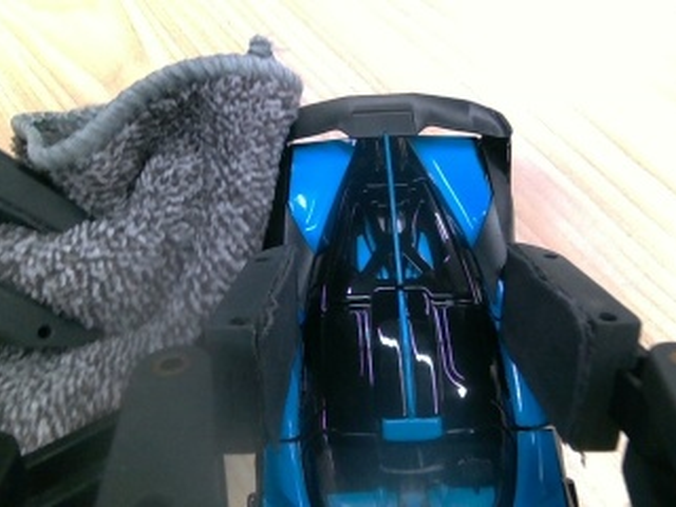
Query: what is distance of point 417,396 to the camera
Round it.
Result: 0.08 meters
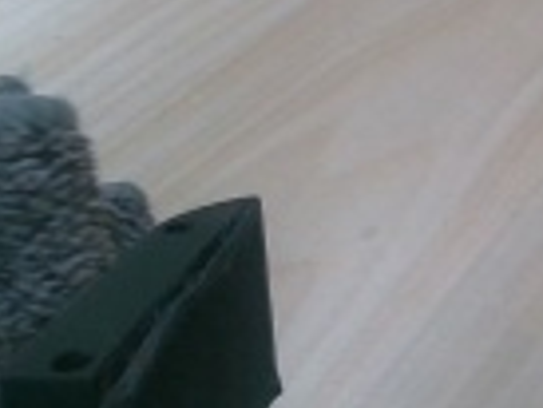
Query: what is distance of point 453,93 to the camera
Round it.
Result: 0.21 meters
